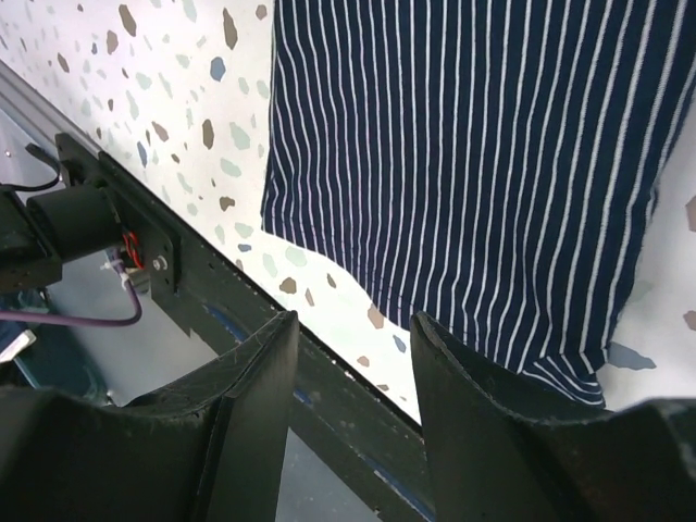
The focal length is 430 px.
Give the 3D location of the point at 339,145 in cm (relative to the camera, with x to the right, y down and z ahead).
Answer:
(-0.8, -6.1, 21.3)

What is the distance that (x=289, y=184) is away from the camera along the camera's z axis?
0.242 m

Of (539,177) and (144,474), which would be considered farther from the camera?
(539,177)

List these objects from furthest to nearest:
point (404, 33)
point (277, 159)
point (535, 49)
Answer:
point (277, 159) > point (404, 33) > point (535, 49)

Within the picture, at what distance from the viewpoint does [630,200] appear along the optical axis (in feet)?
0.470

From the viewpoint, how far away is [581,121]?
14.2cm

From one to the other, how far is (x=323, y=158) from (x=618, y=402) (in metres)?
0.176

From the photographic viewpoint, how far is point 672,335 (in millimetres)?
155

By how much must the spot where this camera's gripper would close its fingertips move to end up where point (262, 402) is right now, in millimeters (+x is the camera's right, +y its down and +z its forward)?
(-19, 12, -55)

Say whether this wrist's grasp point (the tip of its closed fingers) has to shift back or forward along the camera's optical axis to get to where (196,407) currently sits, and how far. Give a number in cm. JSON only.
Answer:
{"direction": "back", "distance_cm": 8.2}

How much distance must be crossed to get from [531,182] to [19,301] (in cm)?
85.9

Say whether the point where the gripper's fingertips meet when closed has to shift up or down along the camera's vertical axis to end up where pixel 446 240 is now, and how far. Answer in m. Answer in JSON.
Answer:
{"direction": "up", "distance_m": 0.030}

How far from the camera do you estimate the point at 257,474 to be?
3.56 inches

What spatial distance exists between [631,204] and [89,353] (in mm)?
834

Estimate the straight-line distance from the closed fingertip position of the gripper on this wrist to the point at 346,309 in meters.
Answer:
0.116

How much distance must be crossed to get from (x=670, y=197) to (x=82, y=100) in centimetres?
44.4

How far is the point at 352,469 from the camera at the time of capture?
1.083 feet

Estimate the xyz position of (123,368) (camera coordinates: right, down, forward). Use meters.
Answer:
(-0.350, 0.150, 0.636)

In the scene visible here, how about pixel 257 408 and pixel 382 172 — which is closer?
pixel 257 408

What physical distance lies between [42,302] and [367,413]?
74.5 centimetres

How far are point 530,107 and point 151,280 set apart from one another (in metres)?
0.386

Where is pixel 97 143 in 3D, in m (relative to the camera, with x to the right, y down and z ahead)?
(-0.243, -0.117, 0.397)

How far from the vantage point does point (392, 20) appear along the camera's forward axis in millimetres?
170

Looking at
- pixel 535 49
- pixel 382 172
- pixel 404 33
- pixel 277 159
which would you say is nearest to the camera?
pixel 535 49

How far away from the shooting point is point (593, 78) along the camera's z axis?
13.6 centimetres

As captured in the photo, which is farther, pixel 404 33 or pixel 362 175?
pixel 362 175

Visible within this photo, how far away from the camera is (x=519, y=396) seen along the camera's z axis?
0.074 metres
